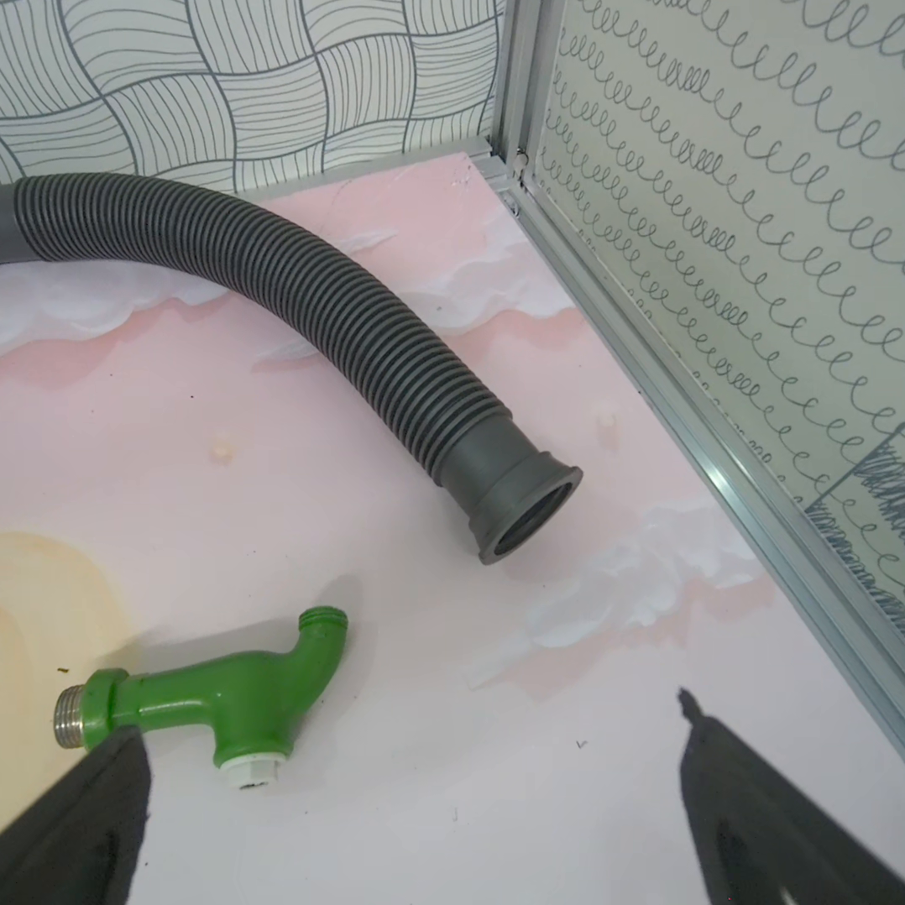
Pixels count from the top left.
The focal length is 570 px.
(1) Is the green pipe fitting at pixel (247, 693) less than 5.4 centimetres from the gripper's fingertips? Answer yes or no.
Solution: no
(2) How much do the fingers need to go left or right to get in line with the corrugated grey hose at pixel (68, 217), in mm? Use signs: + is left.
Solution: 199
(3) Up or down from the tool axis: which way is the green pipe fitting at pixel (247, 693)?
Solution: down
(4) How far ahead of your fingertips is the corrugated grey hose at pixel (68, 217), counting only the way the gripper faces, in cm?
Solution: 27.7
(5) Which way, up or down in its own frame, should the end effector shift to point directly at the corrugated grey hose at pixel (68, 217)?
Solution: up
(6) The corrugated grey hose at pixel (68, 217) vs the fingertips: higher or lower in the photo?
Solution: higher
